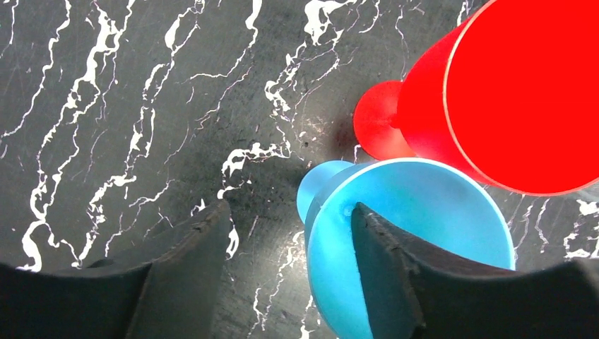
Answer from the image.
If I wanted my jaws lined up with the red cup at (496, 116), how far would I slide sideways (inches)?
4.7 in to the right
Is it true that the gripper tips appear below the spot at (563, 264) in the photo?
No
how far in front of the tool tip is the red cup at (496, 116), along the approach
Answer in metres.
About 0.055 m
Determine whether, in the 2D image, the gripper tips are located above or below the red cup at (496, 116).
Below
